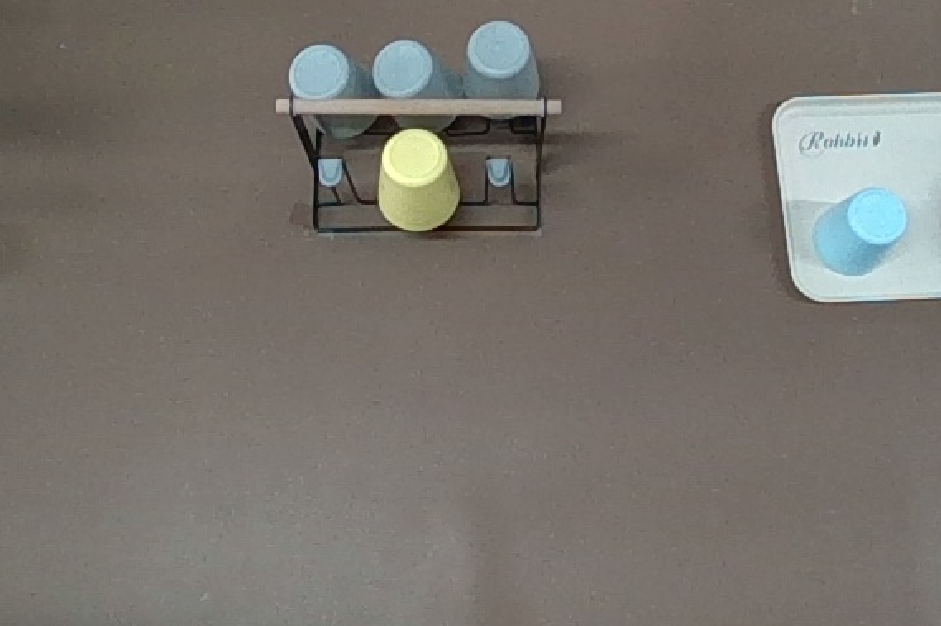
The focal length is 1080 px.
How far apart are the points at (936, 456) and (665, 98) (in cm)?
44.3
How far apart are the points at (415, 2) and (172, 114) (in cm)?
29.0
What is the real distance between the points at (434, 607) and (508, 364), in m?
0.235
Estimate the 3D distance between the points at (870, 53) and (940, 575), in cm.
53.3
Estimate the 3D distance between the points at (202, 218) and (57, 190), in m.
0.158
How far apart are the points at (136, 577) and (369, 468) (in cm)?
23.4
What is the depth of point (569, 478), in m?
1.028
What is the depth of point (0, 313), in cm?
107.8
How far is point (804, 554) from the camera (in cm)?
100.4
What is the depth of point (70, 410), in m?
1.048
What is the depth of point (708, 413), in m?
1.046
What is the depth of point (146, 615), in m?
0.987
